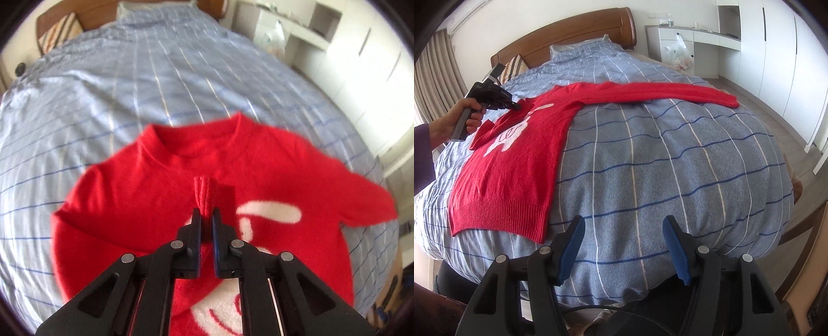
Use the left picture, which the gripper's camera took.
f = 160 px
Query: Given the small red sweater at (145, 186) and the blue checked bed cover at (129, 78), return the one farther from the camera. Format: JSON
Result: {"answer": "blue checked bed cover"}
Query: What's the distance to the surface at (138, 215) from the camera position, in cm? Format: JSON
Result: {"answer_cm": 16.7}
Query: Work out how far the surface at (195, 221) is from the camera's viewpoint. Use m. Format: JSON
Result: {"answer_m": 0.097}
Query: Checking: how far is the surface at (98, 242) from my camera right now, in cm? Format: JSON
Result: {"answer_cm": 14.2}
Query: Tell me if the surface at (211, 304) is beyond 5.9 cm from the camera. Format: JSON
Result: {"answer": true}
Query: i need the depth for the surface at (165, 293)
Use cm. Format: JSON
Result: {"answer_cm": 4.6}
